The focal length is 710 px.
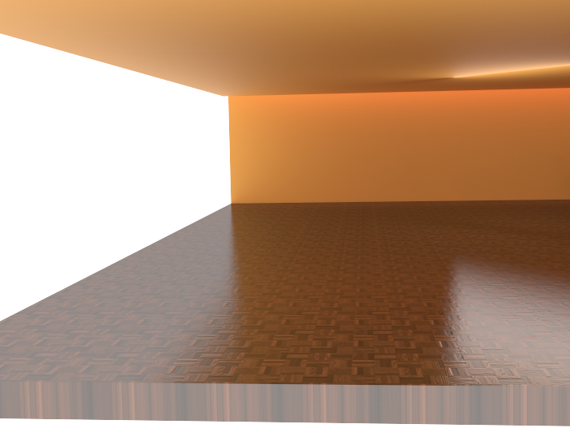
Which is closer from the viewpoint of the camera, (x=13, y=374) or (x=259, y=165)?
(x=13, y=374)

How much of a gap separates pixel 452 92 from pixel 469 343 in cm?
803

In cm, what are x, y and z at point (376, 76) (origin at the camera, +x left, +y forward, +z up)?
(-101, 775, 152)

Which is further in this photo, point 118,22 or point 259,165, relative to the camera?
point 259,165

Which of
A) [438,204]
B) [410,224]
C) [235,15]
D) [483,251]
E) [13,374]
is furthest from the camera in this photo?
[438,204]

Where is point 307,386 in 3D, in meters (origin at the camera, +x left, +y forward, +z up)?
(-0.10, 3.07, -0.74)

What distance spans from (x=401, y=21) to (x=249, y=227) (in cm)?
474

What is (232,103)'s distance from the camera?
449 inches

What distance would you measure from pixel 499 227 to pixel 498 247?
139 centimetres

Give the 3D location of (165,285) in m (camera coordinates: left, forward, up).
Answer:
(0.87, 5.21, -0.52)

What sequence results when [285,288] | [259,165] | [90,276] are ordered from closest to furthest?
1. [285,288]
2. [90,276]
3. [259,165]

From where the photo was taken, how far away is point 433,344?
3.59 metres

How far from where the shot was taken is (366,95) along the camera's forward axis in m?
11.2

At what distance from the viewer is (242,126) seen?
1142cm

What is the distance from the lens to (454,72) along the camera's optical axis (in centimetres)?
741

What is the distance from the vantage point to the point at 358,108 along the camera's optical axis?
11191mm

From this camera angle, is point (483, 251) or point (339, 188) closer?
point (483, 251)

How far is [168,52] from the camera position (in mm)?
5308

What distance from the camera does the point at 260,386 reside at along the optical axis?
309 cm

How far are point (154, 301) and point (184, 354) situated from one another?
1.22 metres

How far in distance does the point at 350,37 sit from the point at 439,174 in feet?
22.3

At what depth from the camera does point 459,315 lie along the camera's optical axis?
4.15 metres

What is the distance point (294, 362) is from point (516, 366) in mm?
1016
